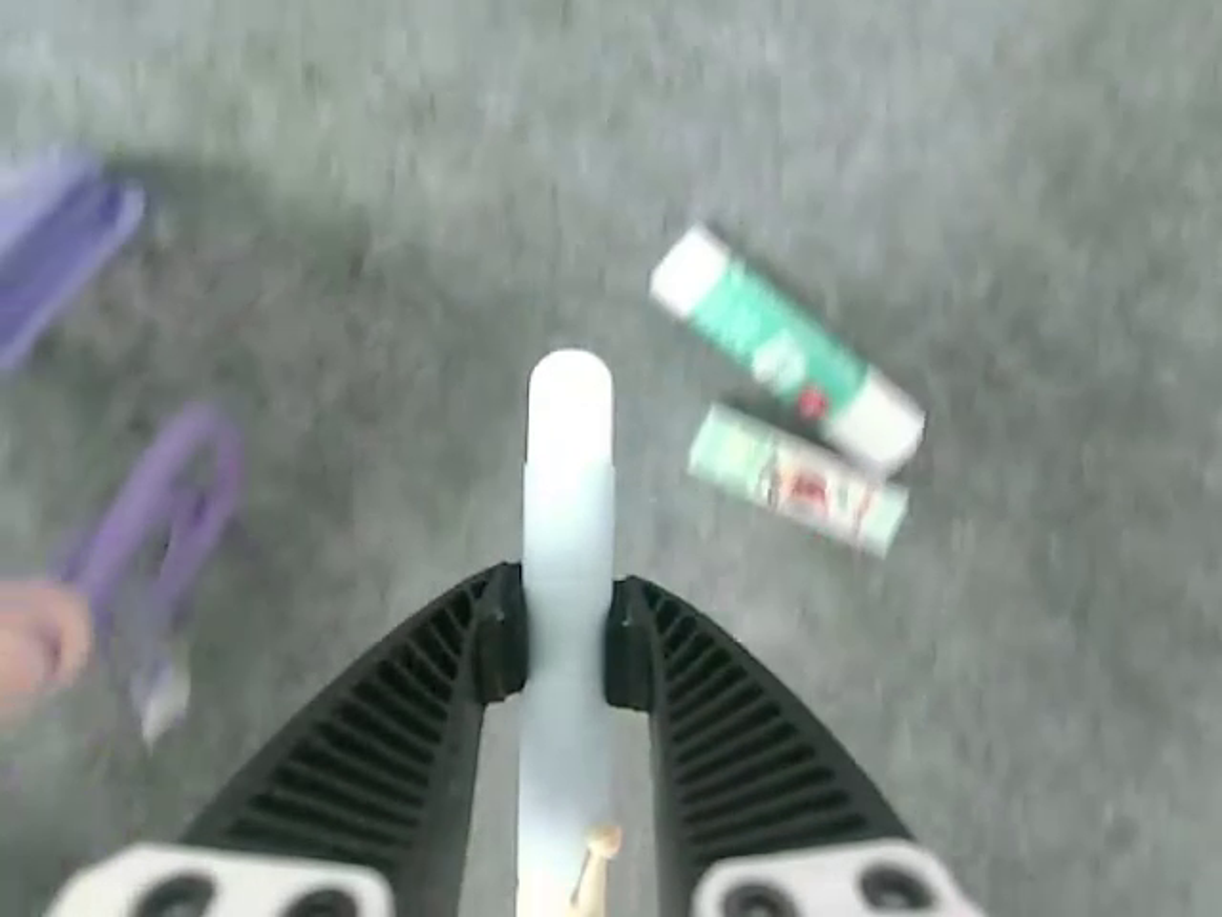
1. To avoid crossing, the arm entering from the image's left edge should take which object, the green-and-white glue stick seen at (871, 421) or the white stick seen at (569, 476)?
the white stick
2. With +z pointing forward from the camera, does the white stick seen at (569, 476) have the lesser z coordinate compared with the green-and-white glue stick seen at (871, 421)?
yes
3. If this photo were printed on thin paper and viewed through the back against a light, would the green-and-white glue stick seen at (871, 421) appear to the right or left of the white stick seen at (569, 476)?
left
